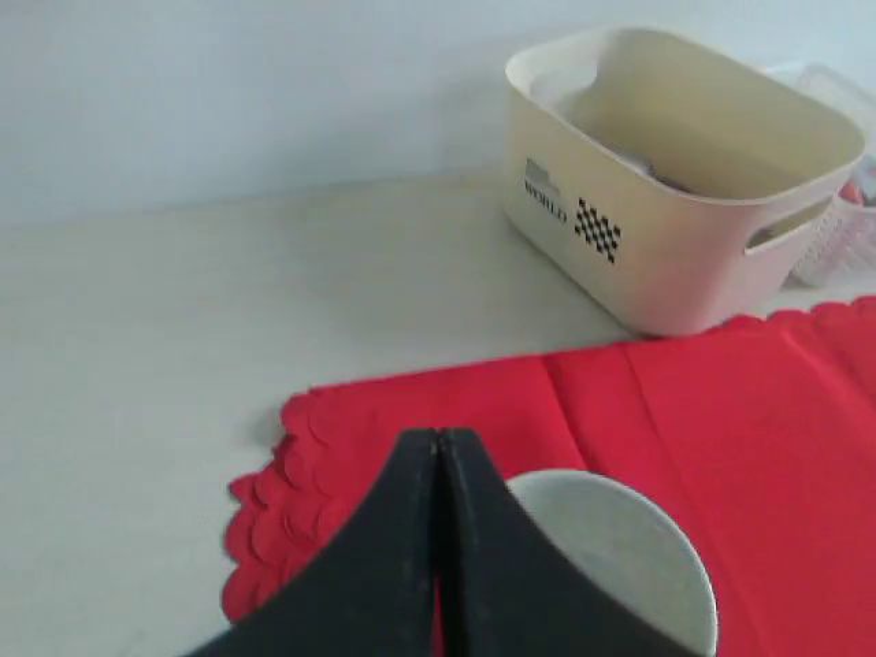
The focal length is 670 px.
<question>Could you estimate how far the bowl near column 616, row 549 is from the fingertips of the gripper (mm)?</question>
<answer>307 millimeters</answer>
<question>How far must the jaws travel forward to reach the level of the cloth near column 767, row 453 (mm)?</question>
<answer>276 millimeters</answer>
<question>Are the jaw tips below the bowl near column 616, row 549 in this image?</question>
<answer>no</answer>
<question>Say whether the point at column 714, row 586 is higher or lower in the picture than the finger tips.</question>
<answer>lower</answer>
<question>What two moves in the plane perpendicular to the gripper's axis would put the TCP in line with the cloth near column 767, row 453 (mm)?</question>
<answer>213 millimeters right and 177 millimeters down</answer>
